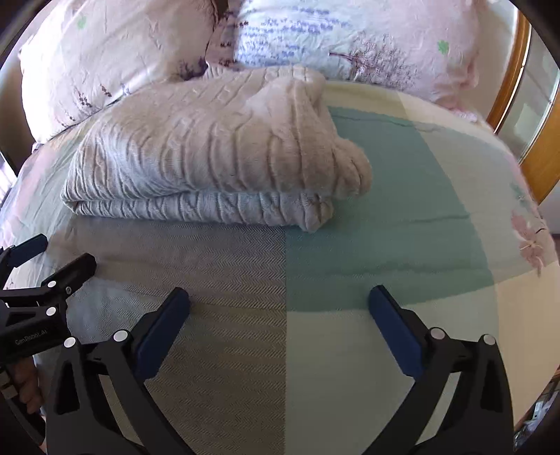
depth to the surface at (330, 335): 0.104 metres.
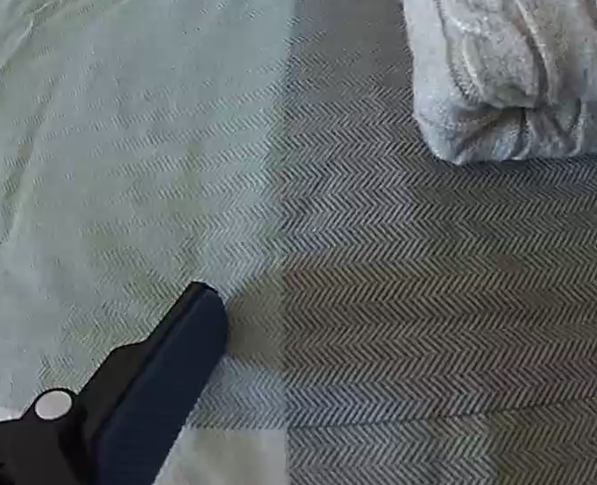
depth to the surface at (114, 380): 0.087 metres.
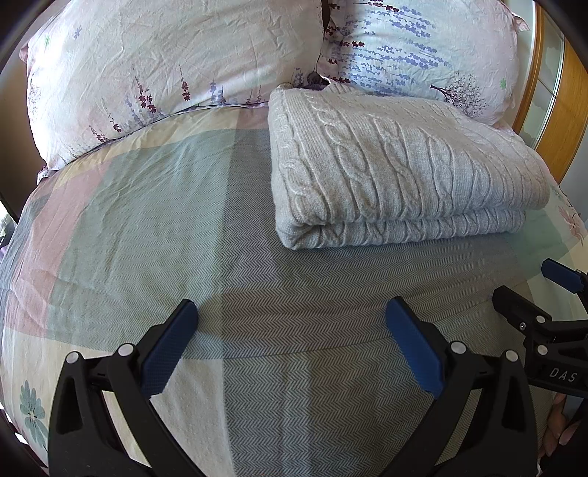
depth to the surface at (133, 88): 0.181 metres.
